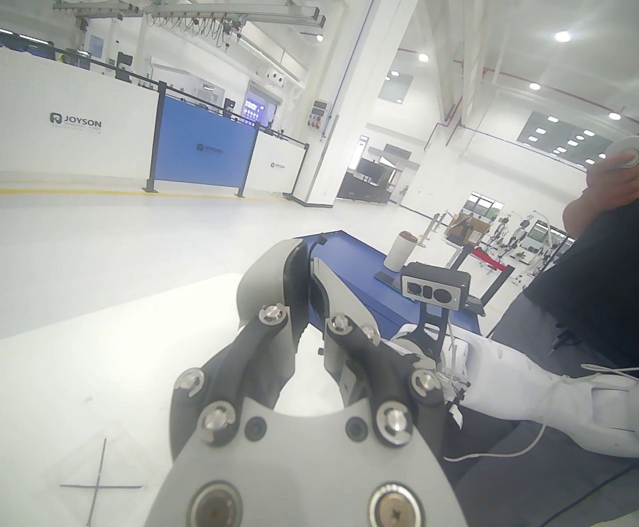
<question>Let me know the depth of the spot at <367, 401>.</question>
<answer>0.07 metres</answer>
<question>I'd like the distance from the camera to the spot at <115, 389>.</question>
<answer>0.36 metres</answer>
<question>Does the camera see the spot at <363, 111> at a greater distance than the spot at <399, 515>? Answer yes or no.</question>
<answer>yes</answer>
